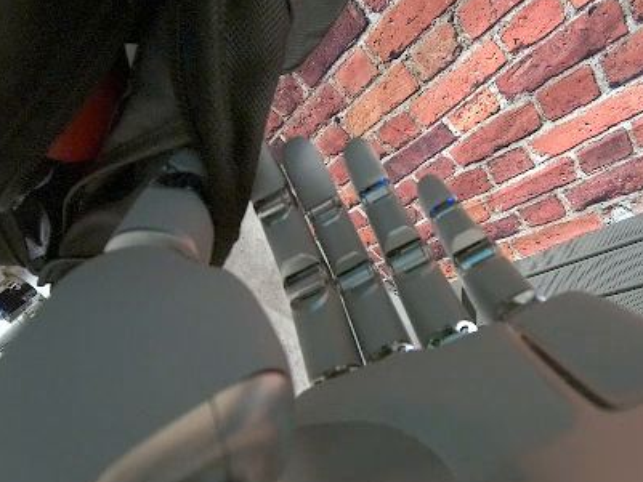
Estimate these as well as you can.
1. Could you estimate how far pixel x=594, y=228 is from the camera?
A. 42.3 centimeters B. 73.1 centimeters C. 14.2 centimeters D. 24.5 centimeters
B. 73.1 centimeters
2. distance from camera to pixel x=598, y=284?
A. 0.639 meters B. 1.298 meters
B. 1.298 meters
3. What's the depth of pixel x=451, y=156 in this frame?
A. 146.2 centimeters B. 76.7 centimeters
B. 76.7 centimeters
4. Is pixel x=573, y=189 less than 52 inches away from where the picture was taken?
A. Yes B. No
A. Yes
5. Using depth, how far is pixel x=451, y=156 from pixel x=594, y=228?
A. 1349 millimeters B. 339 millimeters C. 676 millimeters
B. 339 millimeters
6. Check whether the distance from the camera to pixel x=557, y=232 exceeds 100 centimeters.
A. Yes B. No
B. No
